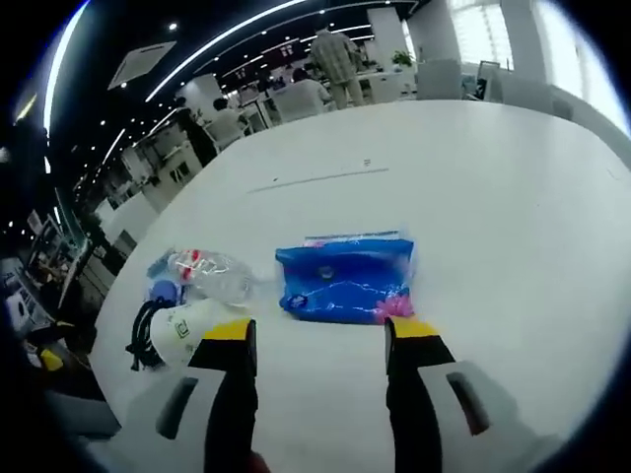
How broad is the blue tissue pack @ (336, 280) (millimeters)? approx. 76 millimeters
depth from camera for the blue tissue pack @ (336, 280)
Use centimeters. approx. 19.4 centimeters
